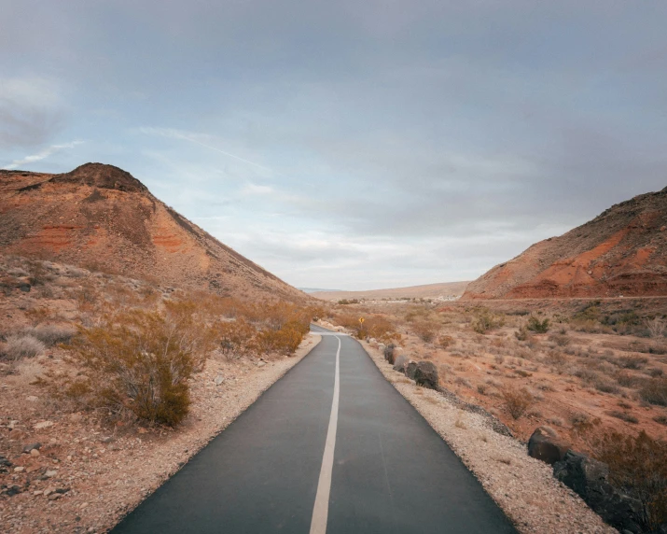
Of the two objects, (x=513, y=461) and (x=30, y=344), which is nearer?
(x=513, y=461)

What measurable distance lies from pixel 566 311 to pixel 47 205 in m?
64.3

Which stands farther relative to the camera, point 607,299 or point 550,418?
point 607,299

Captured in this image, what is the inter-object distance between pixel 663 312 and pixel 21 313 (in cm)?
3859

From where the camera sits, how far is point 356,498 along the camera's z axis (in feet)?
12.5

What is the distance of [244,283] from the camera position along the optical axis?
47.9m

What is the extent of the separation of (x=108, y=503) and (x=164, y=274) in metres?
42.2

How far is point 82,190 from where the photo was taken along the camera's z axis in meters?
45.1

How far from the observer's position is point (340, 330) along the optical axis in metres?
34.2

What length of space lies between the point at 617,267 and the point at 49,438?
5074 cm

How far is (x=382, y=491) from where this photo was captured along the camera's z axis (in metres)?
3.99

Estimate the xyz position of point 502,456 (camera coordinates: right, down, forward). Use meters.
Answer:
(2.82, 3.17, 5.36)

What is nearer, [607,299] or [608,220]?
[607,299]

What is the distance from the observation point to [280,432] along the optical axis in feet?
19.1

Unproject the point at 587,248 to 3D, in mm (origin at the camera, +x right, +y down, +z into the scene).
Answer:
(36519, -2618, 46094)

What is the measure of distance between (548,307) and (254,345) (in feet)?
125

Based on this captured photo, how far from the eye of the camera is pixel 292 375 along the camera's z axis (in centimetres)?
1105

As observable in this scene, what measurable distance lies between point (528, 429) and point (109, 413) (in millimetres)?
9232

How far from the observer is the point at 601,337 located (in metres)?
21.6

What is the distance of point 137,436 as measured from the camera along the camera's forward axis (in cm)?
543

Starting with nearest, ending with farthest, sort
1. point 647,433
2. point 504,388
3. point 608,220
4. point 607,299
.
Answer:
point 647,433, point 504,388, point 607,299, point 608,220

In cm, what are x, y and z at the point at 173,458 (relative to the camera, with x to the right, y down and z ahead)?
(-237, 283, 473)

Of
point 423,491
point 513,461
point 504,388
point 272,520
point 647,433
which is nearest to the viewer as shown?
point 272,520
